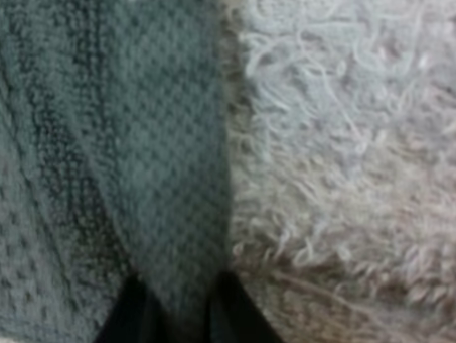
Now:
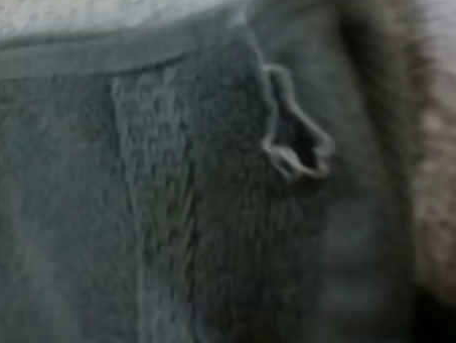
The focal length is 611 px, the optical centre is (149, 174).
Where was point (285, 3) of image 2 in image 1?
out of view
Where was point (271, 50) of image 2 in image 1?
out of view
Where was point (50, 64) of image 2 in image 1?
out of view
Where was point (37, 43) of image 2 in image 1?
out of view
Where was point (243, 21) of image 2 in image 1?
out of view
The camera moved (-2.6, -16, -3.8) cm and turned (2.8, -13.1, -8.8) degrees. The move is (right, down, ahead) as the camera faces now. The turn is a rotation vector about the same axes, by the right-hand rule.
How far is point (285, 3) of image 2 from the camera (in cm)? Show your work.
Same point in image 1: out of view, so can't triangulate
Depth ≈ 10.1 cm
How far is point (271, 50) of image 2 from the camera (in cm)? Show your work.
Same point in image 1: out of view, so can't triangulate
Depth ≈ 10.5 cm
